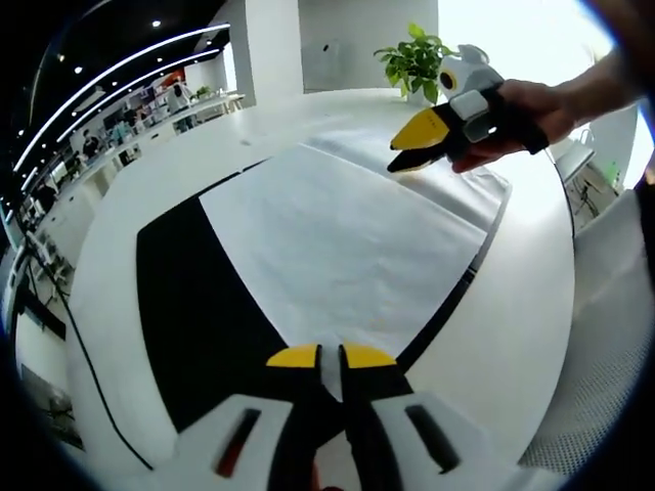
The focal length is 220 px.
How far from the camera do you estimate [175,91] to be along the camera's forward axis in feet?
8.05

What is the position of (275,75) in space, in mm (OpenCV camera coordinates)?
(-689, -2155, 2037)

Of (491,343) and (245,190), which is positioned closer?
(491,343)

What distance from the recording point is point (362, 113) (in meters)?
0.53

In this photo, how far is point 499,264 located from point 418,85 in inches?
30.09

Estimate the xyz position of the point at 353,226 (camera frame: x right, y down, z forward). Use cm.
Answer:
(2.0, -1.7, 18.9)

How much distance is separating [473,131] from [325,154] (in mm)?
201

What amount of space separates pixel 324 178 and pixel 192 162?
0.32 m

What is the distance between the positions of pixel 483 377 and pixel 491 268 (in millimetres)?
98

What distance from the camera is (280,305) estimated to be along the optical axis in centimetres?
14.3

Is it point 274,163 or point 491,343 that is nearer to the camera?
point 491,343

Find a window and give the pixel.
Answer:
(512, 31)

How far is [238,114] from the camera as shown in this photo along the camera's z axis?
69.7 centimetres

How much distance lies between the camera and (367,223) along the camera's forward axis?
19.0 centimetres

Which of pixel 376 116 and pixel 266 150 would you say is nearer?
pixel 266 150

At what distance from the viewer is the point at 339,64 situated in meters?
2.27

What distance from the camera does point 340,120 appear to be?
1.513 feet

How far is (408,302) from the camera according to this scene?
0.450ft
